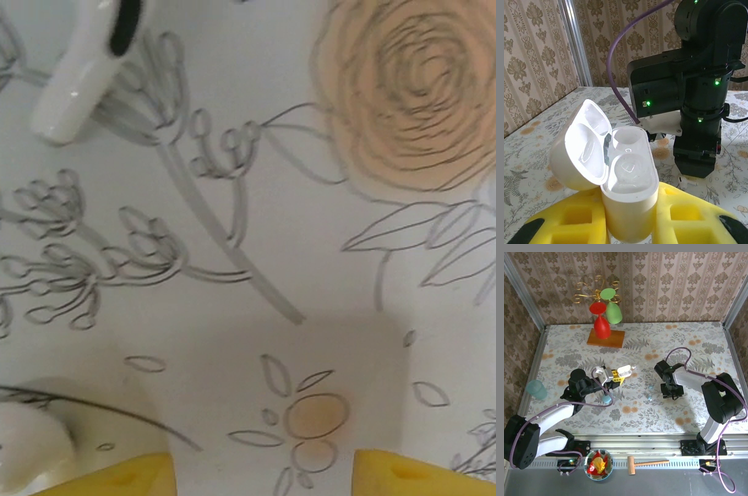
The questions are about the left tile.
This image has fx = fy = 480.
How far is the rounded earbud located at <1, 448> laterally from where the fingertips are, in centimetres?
left by 4.6 centimetres
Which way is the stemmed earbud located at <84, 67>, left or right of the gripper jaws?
left
